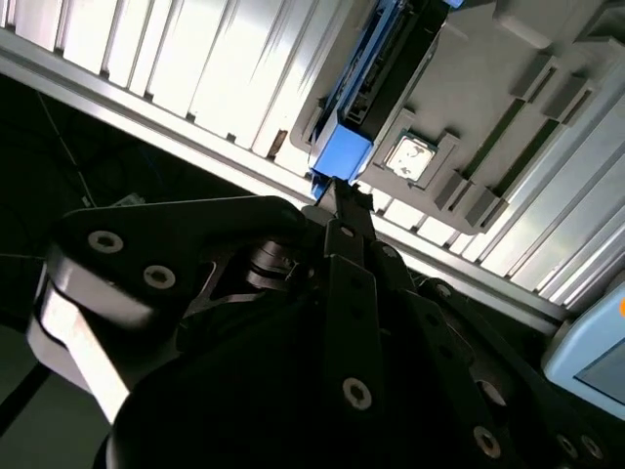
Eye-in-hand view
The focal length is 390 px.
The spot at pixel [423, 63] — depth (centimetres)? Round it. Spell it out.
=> eighteen centimetres
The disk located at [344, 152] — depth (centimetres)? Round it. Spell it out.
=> twenty centimetres
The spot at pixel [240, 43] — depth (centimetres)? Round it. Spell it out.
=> thirty-two centimetres
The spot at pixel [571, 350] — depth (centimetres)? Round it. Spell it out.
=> forty-one centimetres
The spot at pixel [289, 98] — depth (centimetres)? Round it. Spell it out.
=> thirty-four centimetres
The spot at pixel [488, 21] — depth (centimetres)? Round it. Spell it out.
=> thirty centimetres
